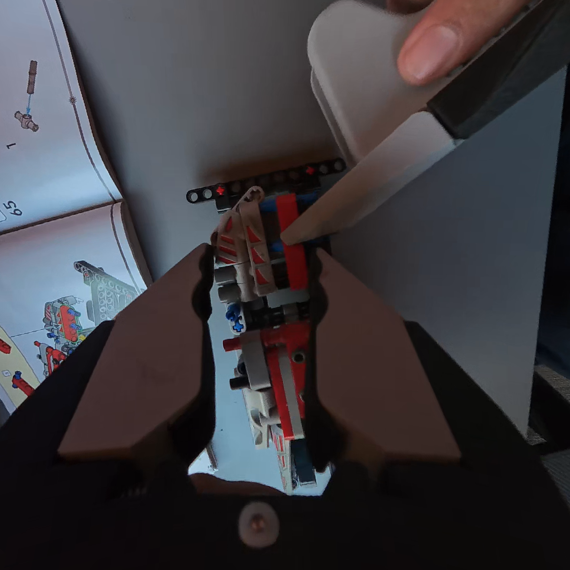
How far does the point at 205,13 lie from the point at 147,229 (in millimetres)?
118

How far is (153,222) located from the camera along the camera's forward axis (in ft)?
0.668

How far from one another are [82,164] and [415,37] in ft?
0.556

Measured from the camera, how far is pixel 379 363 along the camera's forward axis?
8.3 cm

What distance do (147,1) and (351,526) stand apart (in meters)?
0.233

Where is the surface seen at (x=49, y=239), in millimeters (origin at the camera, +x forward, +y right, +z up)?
(190, -135, 26)

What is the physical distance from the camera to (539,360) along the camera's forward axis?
0.364 meters

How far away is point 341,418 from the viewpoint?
7.0 cm

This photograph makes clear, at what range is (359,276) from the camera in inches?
8.66

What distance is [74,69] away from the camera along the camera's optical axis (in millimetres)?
176

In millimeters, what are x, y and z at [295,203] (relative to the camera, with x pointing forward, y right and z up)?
(140, 4, 33)

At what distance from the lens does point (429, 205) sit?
0.211 meters

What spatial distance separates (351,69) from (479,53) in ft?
0.121

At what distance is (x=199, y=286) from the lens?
105mm

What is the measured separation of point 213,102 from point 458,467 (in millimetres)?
195

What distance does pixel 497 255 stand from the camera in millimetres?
221

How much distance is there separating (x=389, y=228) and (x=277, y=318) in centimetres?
10.1

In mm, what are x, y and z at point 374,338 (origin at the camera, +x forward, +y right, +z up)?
(90, 22, -13)
